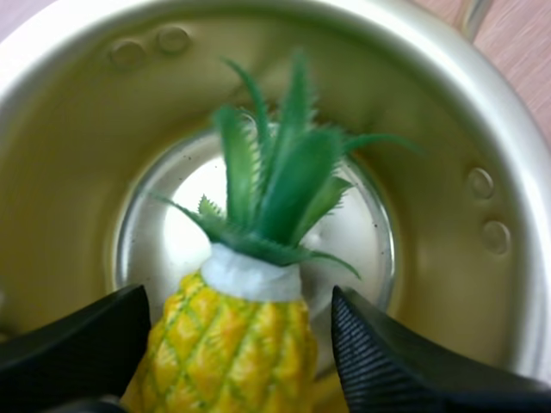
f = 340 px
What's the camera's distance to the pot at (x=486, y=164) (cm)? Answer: 8 cm
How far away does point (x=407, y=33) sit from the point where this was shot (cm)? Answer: 8 cm
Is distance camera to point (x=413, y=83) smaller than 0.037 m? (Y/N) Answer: N
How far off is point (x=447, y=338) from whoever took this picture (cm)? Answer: 11 cm
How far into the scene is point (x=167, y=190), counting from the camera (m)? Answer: 0.14 m
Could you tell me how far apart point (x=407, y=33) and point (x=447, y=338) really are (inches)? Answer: 4 in
